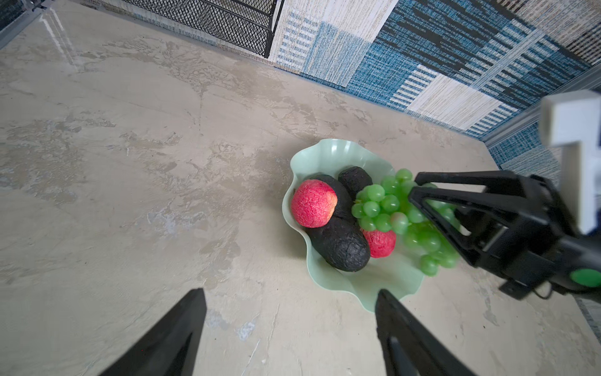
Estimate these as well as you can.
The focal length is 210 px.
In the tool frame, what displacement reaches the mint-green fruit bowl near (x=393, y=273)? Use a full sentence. Measured from the fingertips in the end effector's frame, the mint-green fruit bowl near (x=393, y=273) lies 5.9 inches right, 6.1 inches down and 5.9 inches forward.
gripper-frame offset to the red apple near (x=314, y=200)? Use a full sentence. In the end effector's own frame, reaching the red apple near (x=314, y=200) takes a move of 1.2 inches right, 1.5 inches down and 5.7 inches forward.
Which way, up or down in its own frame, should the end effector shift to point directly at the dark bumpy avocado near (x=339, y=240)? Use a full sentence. In the gripper's frame, pointing straight at the dark bumpy avocado near (x=339, y=240) requires the gripper to move down.
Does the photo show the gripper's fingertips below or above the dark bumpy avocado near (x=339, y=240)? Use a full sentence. In the photo, the gripper's fingertips are below the dark bumpy avocado near (x=339, y=240).
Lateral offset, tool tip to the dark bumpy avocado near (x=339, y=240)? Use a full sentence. Measured left/right from the fingertips, the dark bumpy avocado near (x=339, y=240) sits 2.6 inches right.
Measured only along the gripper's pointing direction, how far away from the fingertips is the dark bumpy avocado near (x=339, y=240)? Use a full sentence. Along the tool axis, the dark bumpy avocado near (x=339, y=240) sits beyond the tool tip by 5.7 inches.
